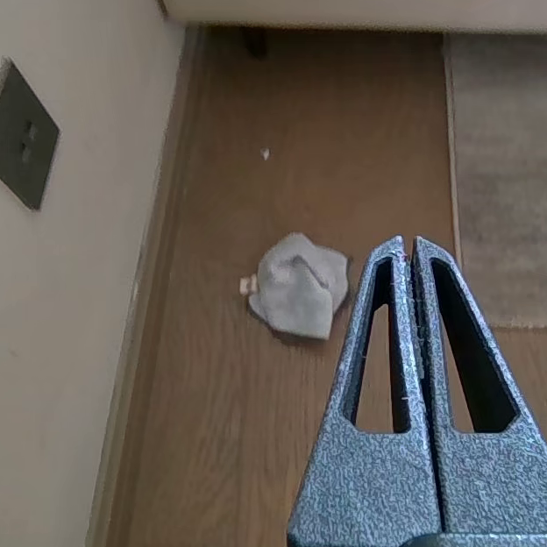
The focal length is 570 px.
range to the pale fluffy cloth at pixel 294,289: 28.8 in
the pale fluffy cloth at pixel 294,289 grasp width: 4.5 in
